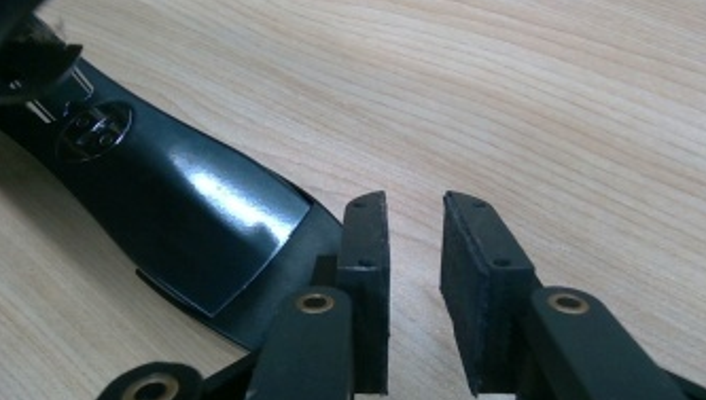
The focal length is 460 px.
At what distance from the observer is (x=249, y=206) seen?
0.463 ft

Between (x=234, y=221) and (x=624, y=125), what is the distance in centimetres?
13.6

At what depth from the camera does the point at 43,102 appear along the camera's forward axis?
160 mm

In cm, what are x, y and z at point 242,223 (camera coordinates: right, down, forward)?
(-3.2, 0.7, 13.8)

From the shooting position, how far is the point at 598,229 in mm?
139

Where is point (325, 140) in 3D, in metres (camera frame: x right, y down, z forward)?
(-0.010, -0.022, 0.170)

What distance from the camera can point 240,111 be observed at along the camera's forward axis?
0.182m

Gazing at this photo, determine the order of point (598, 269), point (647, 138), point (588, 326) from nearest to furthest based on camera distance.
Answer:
point (588, 326) < point (598, 269) < point (647, 138)

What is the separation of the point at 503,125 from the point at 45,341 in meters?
0.164

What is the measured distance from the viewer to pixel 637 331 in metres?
0.123

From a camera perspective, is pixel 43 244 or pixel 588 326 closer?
pixel 588 326

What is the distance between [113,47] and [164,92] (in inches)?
1.66

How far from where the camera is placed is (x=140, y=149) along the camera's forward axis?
6.18 inches

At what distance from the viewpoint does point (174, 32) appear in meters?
0.210

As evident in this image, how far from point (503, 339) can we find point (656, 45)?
16.2 cm

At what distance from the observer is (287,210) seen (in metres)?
0.140

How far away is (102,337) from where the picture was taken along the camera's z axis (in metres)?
0.142

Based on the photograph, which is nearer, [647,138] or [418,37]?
[647,138]

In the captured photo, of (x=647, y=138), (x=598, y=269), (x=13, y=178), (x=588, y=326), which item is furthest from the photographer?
(x=13, y=178)

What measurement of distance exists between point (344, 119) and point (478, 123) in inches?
1.94

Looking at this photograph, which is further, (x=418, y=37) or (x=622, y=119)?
(x=418, y=37)

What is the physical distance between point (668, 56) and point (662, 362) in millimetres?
119

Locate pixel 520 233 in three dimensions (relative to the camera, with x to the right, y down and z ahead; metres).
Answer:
(0.053, 0.011, 0.142)
